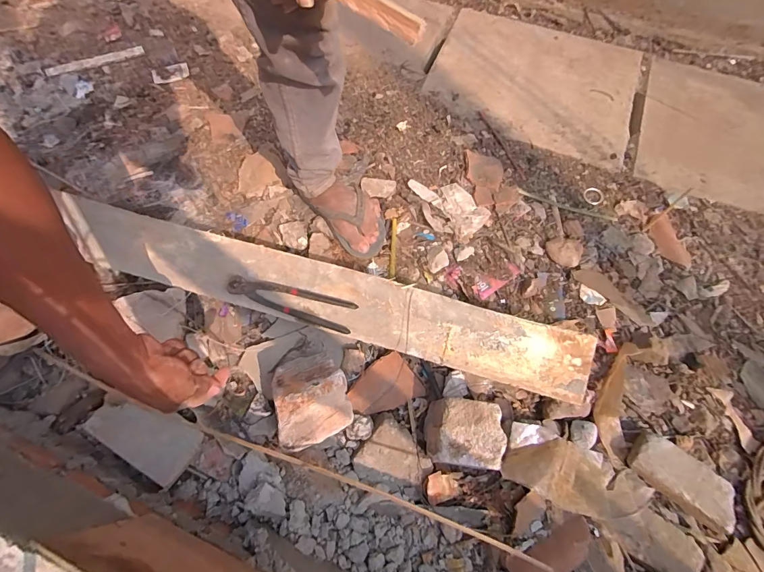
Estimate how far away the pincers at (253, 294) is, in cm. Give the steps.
Edge pixels: (235, 276), (354, 309)
Actual size ~ 21.8 cm
Apparent size = sqrt((354 - 235)**2 + (309 - 276)**2) = 123 px
Focal length ~ 390 px
Distance from the camera = focal length * actual size / apparent size = 390 * 21.8 / 123 = 69.1 cm
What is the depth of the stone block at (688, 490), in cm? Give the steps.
Edge pixels: (634, 445), (735, 520)
Actual size ~ 20.6 cm
Apparent size = sqrt((735 - 634)**2 + (520 - 445)**2) = 126 px
Distance from the camera = focal length * actual size / apparent size = 390 * 20.6 / 126 = 63.8 cm
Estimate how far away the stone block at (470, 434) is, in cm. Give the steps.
Edge pixels: (424, 435), (506, 435)
Actual size ~ 13.5 cm
Apparent size = 506 - 424 = 82 px
Distance from the camera = focal length * actual size / apparent size = 390 * 13.5 / 82 = 64.2 cm
